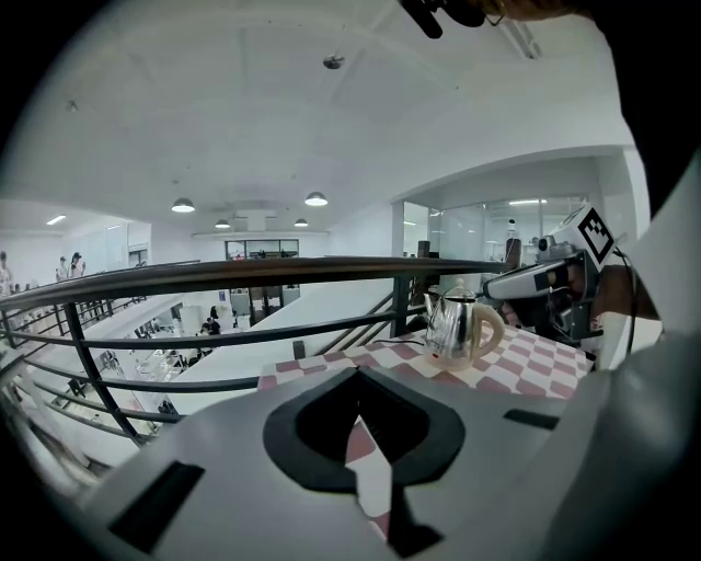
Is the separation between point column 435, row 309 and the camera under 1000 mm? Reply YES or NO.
YES.
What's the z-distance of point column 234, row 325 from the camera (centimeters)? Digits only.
554
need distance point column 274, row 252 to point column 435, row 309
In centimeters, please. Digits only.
700
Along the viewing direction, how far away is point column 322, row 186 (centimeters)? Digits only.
467
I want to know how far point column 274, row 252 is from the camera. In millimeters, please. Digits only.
6369
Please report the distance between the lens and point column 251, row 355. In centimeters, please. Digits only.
166
